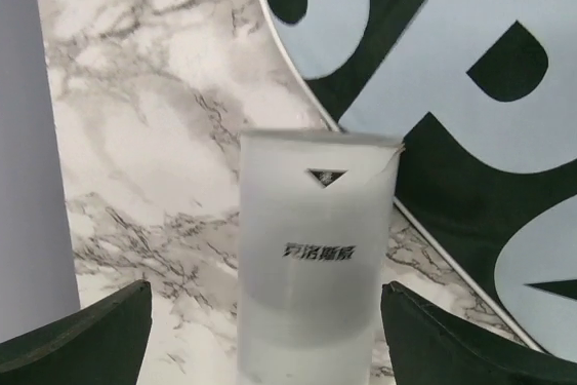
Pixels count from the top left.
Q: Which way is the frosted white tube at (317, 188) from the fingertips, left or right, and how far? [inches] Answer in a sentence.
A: The lateral move that lines the hand up with the frosted white tube at (317, 188) is 0.7 inches right.
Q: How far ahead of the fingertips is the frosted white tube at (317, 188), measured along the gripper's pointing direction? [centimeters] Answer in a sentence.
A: The forward distance from the fingertips along the gripper's axis to the frosted white tube at (317, 188) is 2.6 centimeters.
